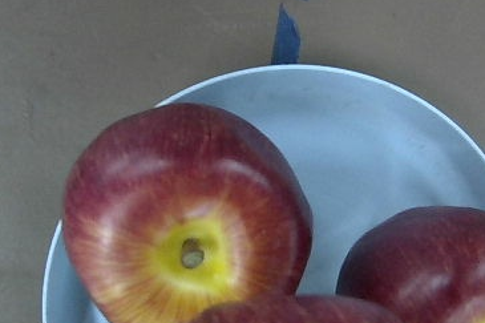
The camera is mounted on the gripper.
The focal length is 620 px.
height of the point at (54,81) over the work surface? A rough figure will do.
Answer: 0 millimeters
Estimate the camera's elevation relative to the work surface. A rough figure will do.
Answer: 238 millimeters
